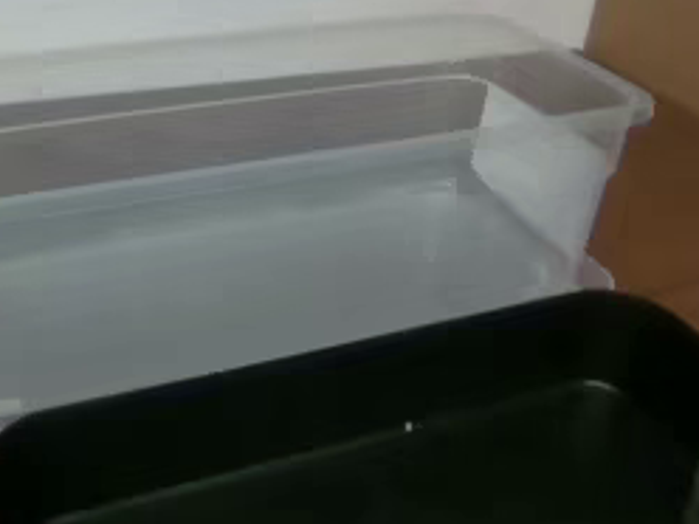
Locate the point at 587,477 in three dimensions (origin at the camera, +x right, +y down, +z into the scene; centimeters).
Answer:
(8.6, 7.9, 35.8)

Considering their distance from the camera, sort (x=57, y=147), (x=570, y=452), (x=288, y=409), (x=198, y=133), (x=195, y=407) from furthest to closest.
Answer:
(x=198, y=133) > (x=57, y=147) > (x=570, y=452) > (x=288, y=409) > (x=195, y=407)

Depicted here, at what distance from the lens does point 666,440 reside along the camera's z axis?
380 mm

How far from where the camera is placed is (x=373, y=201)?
41.6 centimetres

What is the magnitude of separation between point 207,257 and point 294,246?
0.042 meters

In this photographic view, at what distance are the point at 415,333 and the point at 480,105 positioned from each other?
0.201 metres

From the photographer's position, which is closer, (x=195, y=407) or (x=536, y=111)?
(x=195, y=407)

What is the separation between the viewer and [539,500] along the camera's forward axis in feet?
1.131

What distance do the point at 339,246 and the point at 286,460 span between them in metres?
0.101

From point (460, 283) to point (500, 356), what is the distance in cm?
6.5

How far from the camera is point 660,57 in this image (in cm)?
71.9

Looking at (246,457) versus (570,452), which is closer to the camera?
(246,457)

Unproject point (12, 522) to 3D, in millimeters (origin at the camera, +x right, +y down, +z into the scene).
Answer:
(-111, 86, 293)

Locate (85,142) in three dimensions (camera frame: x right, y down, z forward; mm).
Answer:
(-122, -55, 409)

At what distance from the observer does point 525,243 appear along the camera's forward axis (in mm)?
461

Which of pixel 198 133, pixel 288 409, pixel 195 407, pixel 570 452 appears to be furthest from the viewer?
pixel 198 133

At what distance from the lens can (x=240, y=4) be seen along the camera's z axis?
63.9 cm

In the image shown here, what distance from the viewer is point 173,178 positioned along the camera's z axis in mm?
322

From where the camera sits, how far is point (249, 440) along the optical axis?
13.15 inches

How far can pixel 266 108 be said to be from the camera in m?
0.454

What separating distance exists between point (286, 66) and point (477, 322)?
0.566 feet

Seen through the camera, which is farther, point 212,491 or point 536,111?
point 536,111

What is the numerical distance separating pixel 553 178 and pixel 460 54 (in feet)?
0.338
